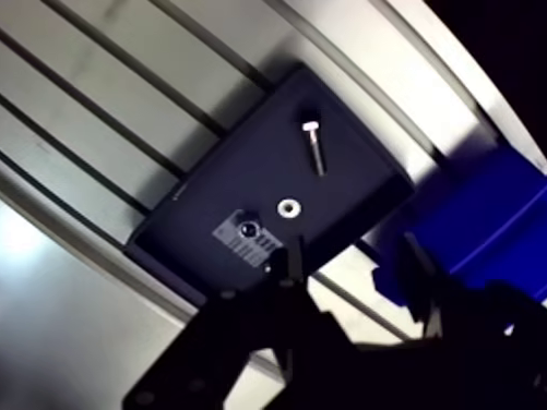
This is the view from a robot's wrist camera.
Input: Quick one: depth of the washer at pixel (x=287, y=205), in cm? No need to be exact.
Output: 33
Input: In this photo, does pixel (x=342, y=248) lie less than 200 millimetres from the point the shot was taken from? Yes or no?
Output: No.
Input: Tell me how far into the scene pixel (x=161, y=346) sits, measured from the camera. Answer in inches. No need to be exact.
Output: 17
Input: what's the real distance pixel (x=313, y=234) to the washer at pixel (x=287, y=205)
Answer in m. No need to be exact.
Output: 0.04
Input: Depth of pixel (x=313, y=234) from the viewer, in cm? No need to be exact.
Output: 35
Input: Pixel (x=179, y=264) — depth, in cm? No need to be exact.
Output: 36
